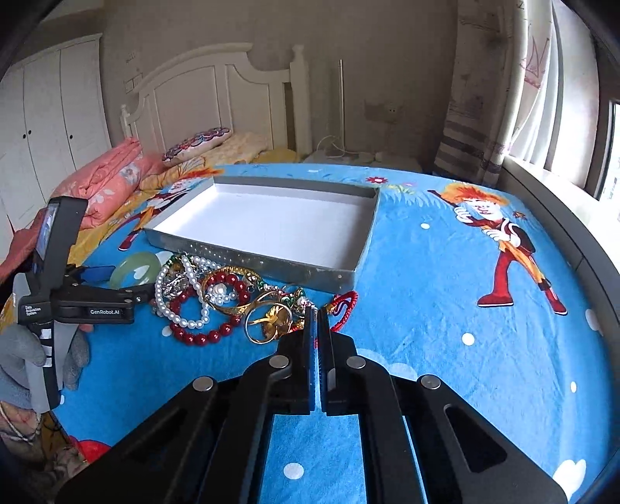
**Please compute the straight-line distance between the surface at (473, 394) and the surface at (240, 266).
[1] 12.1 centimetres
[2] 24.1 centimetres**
2

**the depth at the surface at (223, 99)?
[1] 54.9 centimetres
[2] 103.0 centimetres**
2

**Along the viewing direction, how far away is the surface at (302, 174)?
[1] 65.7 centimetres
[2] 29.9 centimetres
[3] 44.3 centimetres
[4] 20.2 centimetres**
3

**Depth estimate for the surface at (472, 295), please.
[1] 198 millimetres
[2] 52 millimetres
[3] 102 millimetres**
1

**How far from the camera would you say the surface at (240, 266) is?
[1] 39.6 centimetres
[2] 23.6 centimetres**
2

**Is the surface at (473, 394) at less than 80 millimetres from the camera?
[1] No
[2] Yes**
1

